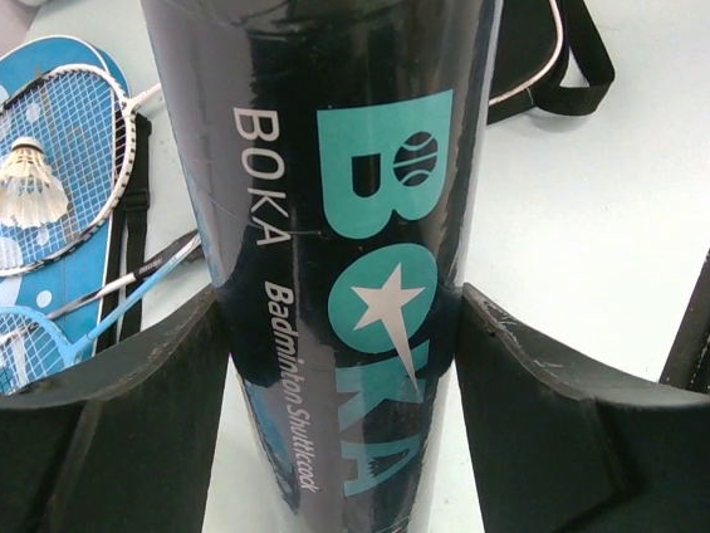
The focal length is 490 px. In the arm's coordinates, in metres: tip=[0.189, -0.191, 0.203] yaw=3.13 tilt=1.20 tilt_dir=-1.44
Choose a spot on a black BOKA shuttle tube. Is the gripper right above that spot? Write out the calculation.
Black BOKA shuttle tube: pixel (324, 58)
Going straight down, the gripper lands at: (346, 293)
Error right in the image: about 0.029 m (measured parallel to the ground, though from here the point appears left of the landing spot)
Error up in the image: about 0.021 m
Image right, in the arm's axes = (cos(yaw), sin(yaw)) = (cos(3.13), sin(3.13)) = (-1.000, 0.012)
Image up, in the arm's axes = (-sin(yaw), cos(yaw)) = (-0.012, -1.000)
Move = error right * image right + error up * image up = 0.029 * (-1.000, 0.012) + 0.021 * (-0.012, -1.000) = (-0.029, -0.021) m
New position = tip + move = (0.189, -0.191) + (-0.029, -0.021) = (0.160, -0.212) m
Length of the move = sqrt((-0.029)^2 + (-0.021)^2) = 0.036 m
Lined up (within 0.02 m)? 0.036 >= 0.02, so no
